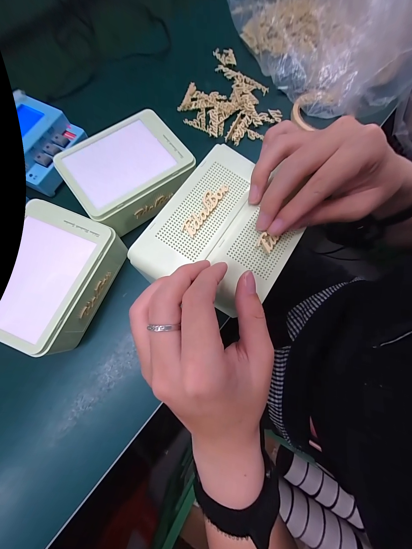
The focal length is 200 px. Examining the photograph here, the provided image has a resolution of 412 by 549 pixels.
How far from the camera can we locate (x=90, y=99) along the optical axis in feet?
1.104

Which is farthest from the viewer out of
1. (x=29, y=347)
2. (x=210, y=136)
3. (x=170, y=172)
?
(x=210, y=136)

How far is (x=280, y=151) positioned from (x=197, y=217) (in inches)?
3.01

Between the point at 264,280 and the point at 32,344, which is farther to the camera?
the point at 32,344

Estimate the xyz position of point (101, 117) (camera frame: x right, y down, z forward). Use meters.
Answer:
(-0.174, -0.262, 0.341)

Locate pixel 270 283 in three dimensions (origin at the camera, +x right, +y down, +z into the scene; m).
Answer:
(0.049, 0.007, 0.156)

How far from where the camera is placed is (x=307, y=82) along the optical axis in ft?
1.015

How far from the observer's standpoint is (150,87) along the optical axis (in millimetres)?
338

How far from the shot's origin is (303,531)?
21.06 inches

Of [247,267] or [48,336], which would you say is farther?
[48,336]

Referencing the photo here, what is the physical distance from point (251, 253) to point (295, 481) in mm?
768

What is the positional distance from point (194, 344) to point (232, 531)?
0.146m

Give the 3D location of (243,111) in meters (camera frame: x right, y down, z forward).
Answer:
(0.061, -0.262, 0.328)

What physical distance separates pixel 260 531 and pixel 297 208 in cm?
21.8

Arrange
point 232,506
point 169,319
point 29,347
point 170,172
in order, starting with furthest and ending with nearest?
point 170,172, point 29,347, point 232,506, point 169,319

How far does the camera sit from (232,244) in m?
0.160

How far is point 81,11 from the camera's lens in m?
0.401

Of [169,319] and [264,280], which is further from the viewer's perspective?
[264,280]

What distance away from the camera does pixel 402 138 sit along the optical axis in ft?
1.288

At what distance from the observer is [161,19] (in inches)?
15.46

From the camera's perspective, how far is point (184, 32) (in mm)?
371

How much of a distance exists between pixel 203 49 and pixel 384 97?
313mm

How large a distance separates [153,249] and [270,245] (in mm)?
91
